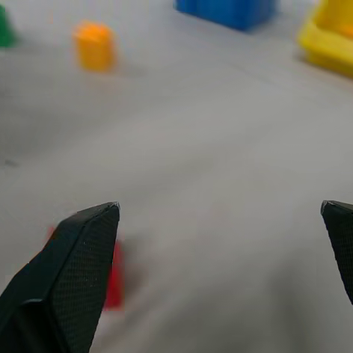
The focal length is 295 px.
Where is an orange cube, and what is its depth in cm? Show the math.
Pixel: (96, 45)
Opposite edges: (94, 22), (94, 71)
Span in the image = 71 − 22 = 49 px
True span ≈ 5.1 cm
Distance from the camera = focal length × true span ÷ span in the image = 295 × 5.1 ÷ 49 = 30.7 cm
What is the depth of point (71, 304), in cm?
6.4
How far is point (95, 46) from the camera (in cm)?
31.1
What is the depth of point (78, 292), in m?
0.07
